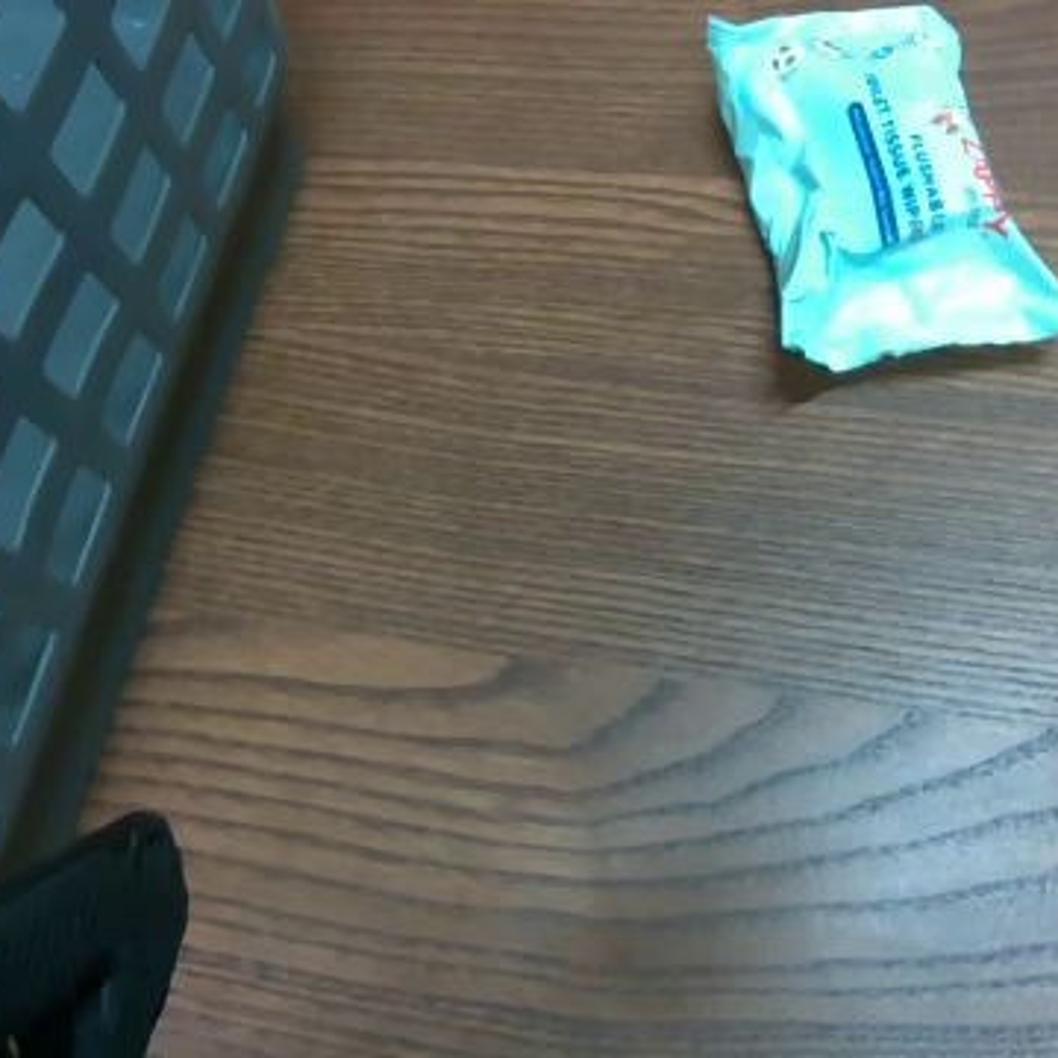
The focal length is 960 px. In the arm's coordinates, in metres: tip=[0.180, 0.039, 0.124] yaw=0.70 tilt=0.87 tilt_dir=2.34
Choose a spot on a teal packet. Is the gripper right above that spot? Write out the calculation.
Teal packet: at (909, 265)
Spot straight below the gripper: (710, 913)
Gap right in the image: about 0.055 m
Gap up in the image: about 0.157 m
Image right, in the arm's axes = (cos(yaw), sin(yaw)) = (cos(0.70), sin(0.70)) = (0.765, 0.644)
Image up, in the arm's axes = (-sin(yaw), cos(yaw)) = (-0.644, 0.765)
Move = gap right * image right + gap up * image up = 0.055 * (0.765, 0.644) + 0.157 * (-0.644, 0.765) = (-0.059, 0.156) m
Target = tip + move = (0.180, 0.039) + (-0.059, 0.156) = (0.121, 0.195) m
Distance to move = sqrt((-0.059)^2 + 0.156^2) = 0.167 m
Lined up (within 0.02 m)? 0.167 >= 0.02, so no
